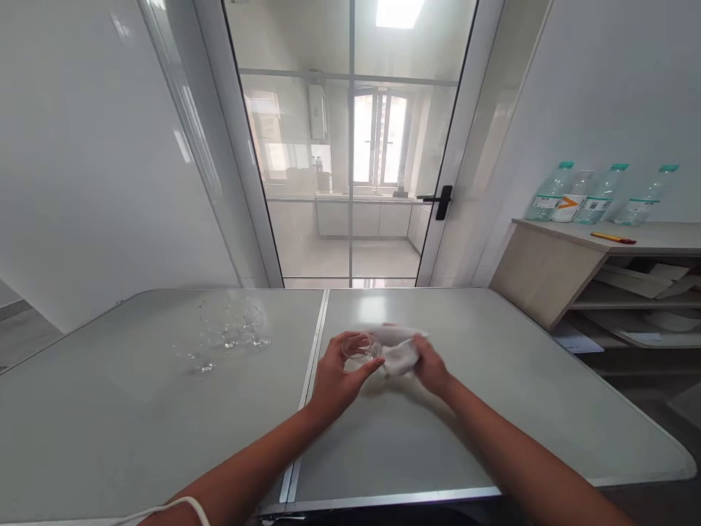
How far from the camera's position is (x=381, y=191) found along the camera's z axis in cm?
305.1

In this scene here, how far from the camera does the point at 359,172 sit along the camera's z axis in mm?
3077

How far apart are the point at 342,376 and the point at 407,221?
291.1 centimetres

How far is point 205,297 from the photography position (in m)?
0.764

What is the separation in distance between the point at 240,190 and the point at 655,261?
1408mm

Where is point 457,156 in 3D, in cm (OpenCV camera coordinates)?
(39.0, -50.8, 79.3)

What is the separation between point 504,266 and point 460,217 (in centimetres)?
30.2

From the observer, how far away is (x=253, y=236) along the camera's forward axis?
998 millimetres

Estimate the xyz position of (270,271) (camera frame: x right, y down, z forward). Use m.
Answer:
(-0.378, 0.053, 1.110)

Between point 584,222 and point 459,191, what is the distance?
0.420 metres

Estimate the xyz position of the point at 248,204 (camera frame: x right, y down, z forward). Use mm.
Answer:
(-393, -304, 917)

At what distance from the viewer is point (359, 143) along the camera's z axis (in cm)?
292.2

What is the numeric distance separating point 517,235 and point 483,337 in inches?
18.09

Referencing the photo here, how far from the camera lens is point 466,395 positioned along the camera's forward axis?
0.344 meters

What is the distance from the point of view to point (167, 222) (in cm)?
159.6

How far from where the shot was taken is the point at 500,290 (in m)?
0.780

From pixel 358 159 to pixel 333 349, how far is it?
3.262m

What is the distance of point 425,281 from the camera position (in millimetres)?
1116
